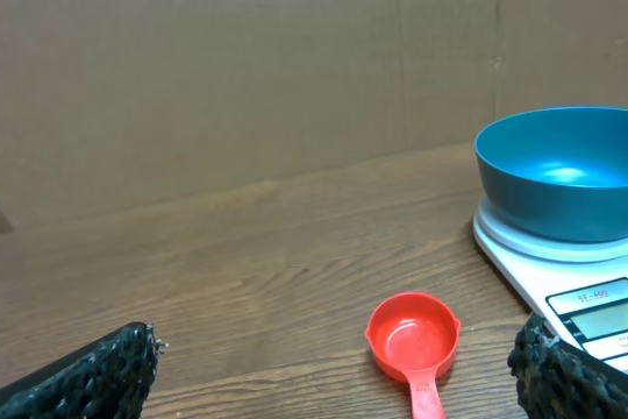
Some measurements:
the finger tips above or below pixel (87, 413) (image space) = Above
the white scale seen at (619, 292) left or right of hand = Right
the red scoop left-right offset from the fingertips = Right: 56 mm
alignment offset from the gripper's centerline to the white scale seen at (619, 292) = Right: 207 mm; down: 104 mm
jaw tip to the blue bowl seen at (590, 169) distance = 390 mm
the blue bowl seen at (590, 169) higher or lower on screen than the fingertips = Higher
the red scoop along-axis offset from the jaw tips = 146 mm
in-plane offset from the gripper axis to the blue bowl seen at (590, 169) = Right: 254 mm; down: 58 mm
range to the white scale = 276 mm
